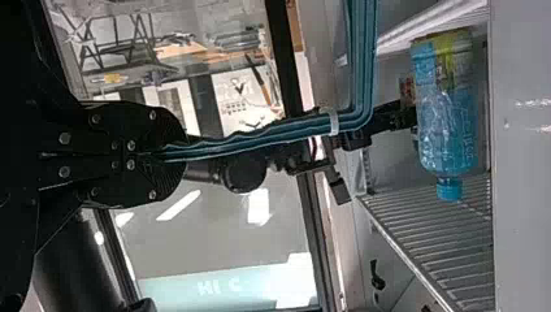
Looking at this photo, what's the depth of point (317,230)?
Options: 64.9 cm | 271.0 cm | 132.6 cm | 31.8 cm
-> 64.9 cm
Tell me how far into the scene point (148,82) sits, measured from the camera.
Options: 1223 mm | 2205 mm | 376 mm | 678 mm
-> 678 mm
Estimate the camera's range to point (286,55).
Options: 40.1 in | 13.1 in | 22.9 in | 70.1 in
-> 22.9 in
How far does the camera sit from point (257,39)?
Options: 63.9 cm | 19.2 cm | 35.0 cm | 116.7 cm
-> 63.9 cm
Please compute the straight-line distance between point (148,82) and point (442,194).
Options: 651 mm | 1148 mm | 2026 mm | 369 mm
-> 651 mm
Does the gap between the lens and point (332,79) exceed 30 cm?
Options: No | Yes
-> Yes
